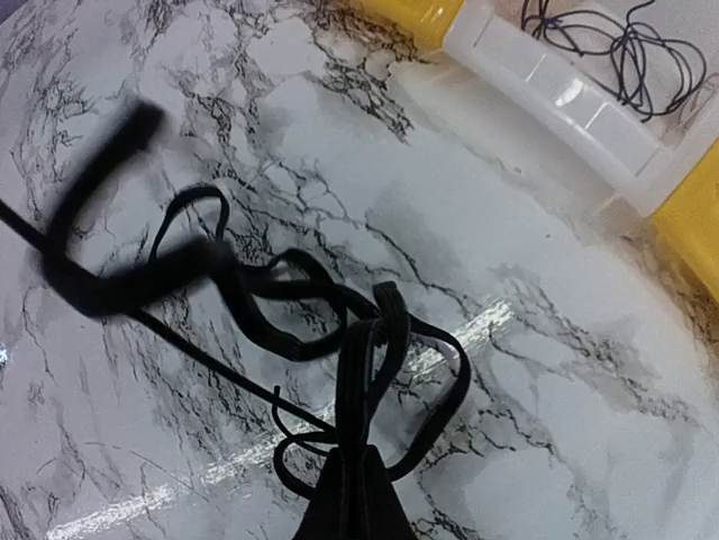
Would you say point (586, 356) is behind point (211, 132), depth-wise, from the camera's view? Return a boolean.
false
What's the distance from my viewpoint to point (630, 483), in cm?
11.9
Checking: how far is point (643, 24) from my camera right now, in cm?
18.0
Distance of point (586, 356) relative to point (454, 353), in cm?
5.9
